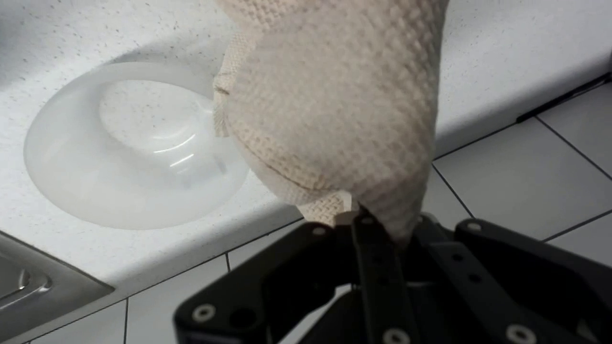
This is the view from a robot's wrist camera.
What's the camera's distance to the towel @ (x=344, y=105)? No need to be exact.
About 12 cm.
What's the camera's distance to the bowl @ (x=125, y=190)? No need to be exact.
About 41 cm.
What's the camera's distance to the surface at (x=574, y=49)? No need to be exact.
About 54 cm.
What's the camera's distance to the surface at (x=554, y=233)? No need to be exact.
About 51 cm.
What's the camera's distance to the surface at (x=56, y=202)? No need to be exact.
About 34 cm.
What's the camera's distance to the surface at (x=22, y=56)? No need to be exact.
About 32 cm.
